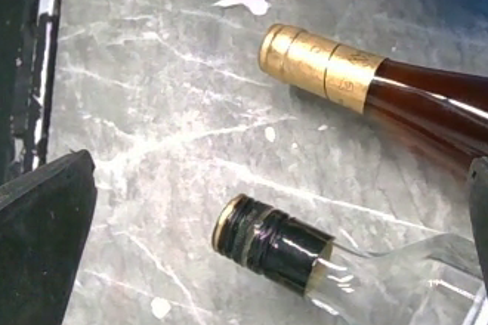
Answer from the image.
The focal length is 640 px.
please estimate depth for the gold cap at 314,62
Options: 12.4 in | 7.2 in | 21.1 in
12.4 in
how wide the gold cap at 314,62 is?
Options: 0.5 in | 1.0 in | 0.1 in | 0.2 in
1.0 in
